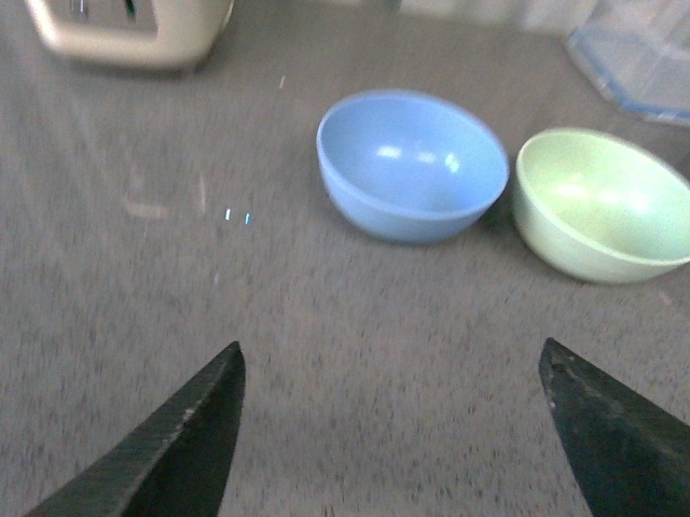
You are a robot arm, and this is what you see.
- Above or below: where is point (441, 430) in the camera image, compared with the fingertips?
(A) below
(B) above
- A
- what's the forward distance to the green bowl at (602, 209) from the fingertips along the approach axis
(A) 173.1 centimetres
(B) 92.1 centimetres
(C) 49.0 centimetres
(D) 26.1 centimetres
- D
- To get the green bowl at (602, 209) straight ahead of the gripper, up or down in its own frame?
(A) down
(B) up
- A
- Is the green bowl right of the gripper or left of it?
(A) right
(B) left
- A
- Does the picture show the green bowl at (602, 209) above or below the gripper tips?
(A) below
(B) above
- B
